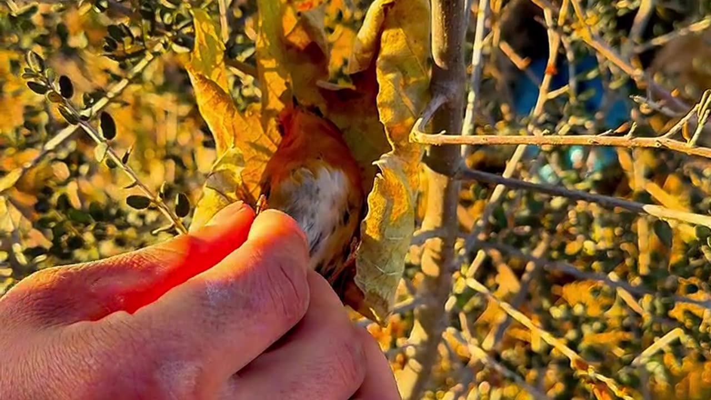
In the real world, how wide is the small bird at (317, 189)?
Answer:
2.9 cm
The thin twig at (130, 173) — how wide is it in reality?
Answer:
0.2 cm
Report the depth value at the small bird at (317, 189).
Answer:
34.6 cm
